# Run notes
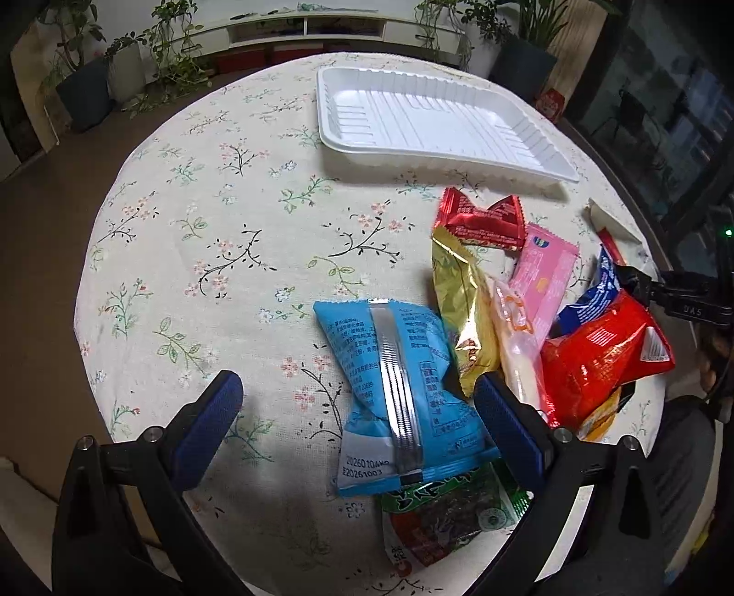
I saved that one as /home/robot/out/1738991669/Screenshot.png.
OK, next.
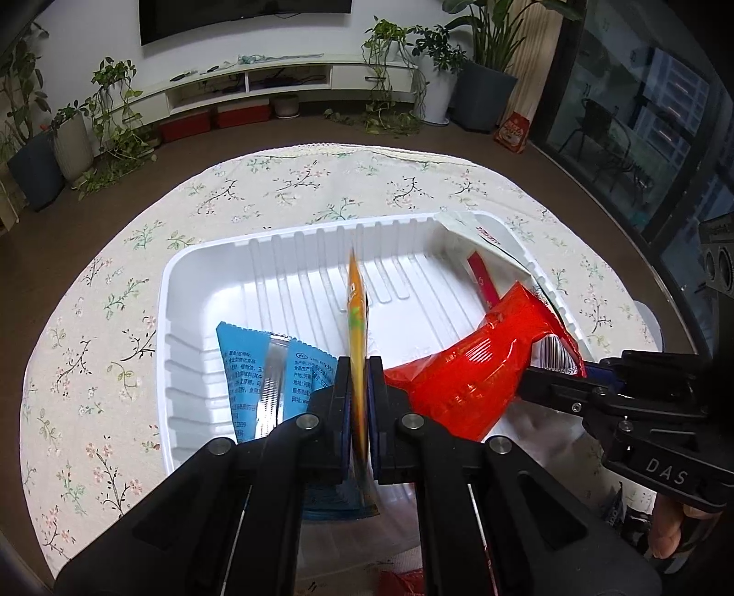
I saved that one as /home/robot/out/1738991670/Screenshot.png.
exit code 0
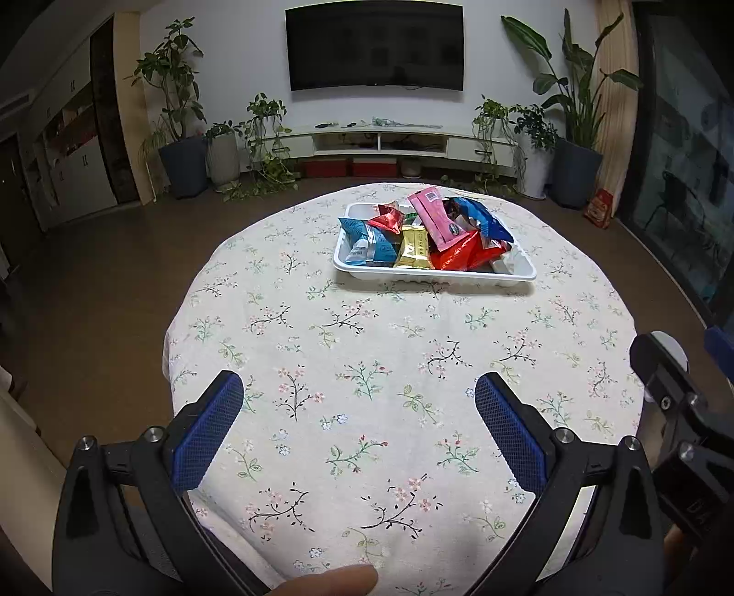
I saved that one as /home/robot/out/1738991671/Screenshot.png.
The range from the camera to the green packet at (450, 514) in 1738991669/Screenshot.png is 9.8 centimeters.
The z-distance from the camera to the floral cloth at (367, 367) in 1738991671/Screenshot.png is 25.5 centimeters.
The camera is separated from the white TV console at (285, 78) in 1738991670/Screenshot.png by 138.0 centimeters.
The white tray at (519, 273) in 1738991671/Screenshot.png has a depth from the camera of 33.5 centimeters.
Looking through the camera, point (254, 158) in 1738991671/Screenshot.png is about 197.5 centimeters away.
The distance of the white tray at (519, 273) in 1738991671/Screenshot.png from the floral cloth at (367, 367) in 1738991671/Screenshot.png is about 24.0 centimeters.
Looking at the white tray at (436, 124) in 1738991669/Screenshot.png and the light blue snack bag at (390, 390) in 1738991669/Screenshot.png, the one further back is the white tray.
